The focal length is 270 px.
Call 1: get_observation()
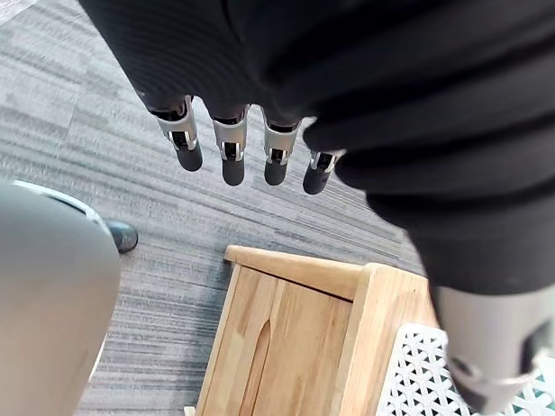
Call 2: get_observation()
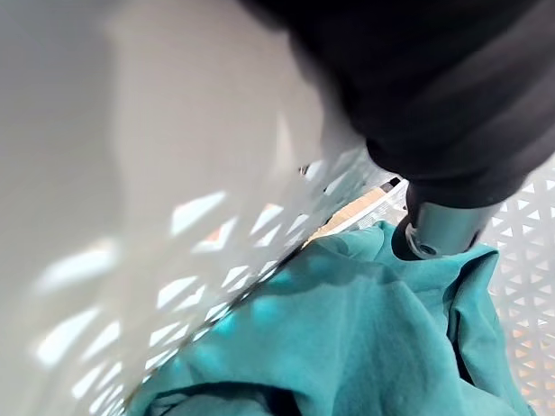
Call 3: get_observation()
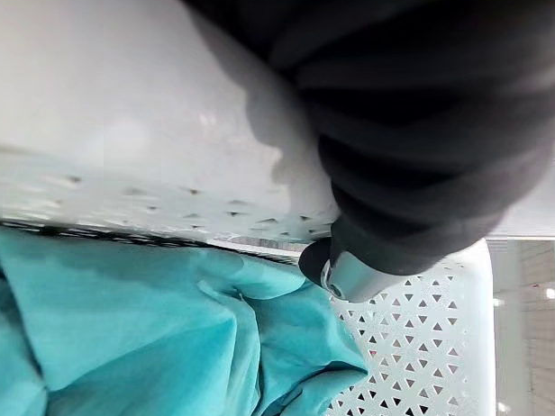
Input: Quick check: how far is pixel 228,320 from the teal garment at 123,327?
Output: 4.0 cm.
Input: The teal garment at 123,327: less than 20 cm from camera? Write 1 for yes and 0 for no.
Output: 1
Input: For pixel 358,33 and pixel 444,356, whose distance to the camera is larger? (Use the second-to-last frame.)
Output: Pixel 444,356.
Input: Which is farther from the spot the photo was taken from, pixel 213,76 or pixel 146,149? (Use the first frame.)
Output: Pixel 146,149.
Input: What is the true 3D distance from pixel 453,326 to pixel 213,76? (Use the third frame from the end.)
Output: 9.4 cm.
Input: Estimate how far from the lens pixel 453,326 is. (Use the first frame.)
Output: 7.0 cm.
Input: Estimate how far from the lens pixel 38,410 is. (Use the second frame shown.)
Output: 6.3 cm.
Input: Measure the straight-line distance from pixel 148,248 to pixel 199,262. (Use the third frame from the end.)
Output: 10.6 cm.
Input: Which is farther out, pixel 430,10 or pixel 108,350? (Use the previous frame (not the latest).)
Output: Pixel 108,350.
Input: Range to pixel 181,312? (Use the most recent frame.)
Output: 10.8 cm.
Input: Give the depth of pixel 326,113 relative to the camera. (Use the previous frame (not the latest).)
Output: 5.7 cm.
